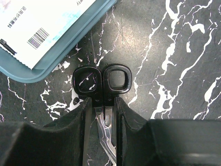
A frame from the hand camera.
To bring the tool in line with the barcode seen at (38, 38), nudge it left.
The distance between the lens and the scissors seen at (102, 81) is 14.3cm.
